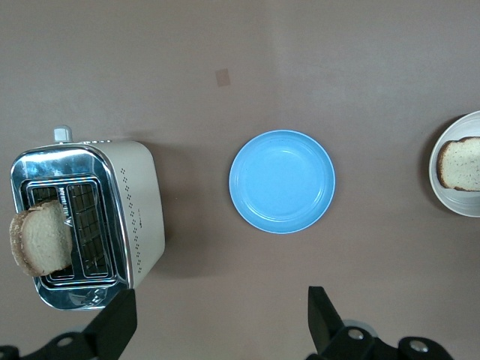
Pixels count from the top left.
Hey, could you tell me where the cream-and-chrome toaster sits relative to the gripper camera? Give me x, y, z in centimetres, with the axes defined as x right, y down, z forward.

-19.0, 0.0, 39.8

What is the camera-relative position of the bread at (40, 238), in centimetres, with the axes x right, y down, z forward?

-27.4, 7.5, 39.2

